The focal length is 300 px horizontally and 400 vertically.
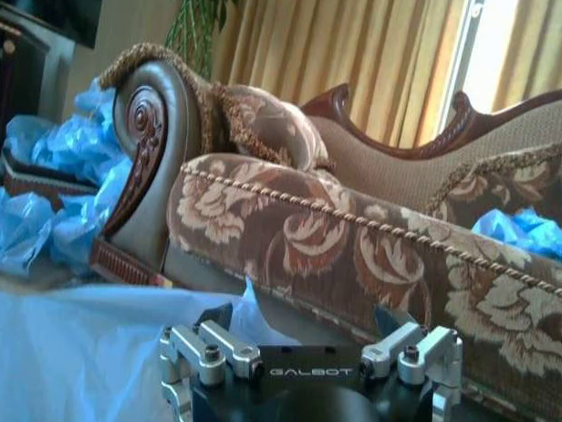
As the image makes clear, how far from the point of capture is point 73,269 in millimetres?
1037

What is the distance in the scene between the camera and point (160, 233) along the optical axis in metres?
0.837

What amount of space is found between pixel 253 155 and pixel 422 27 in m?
1.731

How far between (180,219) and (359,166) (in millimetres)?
988

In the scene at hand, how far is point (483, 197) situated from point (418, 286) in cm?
70.6

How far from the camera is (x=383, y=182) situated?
4.644ft

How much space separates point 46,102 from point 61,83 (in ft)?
0.407

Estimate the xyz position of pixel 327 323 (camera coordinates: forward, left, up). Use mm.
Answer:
(597, -95, -171)

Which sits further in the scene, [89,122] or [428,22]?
[428,22]

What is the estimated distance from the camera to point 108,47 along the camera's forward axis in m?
1.993

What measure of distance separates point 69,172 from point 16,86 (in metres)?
0.794

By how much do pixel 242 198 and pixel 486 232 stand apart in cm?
71.3

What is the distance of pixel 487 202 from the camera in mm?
1037

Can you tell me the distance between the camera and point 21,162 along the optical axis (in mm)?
1169

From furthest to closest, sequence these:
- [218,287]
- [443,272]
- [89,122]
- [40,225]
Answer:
[89,122]
[40,225]
[218,287]
[443,272]

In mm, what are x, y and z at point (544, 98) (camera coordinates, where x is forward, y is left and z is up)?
(1333, -1204, 386)

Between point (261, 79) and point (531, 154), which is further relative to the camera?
point (261, 79)

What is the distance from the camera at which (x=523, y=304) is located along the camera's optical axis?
491 mm

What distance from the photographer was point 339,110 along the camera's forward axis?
1603mm

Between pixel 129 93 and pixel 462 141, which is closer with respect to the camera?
pixel 129 93

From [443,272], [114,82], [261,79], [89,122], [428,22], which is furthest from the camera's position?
[261,79]

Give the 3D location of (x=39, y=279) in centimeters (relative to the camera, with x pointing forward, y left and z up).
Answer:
(95.3, 77.3, -16.4)

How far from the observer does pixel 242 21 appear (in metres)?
2.562
